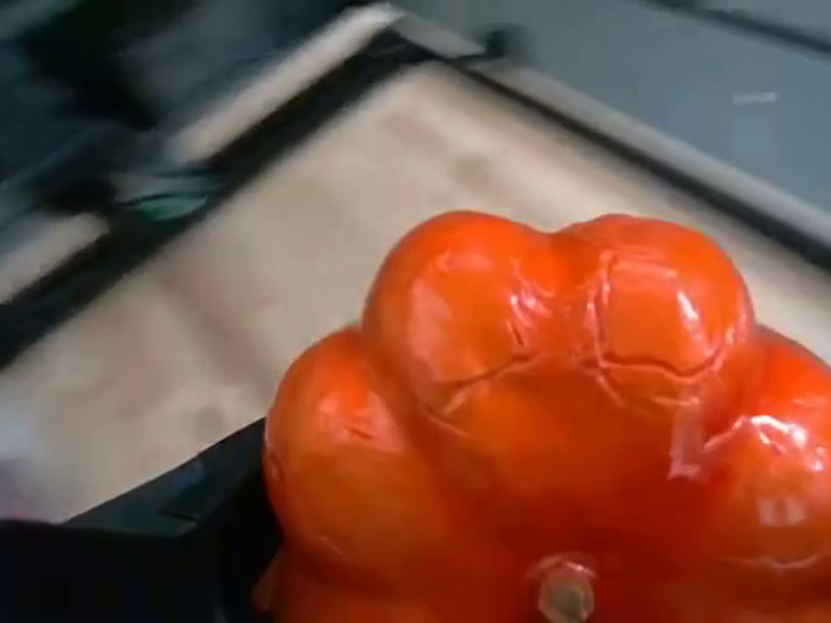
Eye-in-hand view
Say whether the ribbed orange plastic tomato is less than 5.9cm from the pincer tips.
Yes
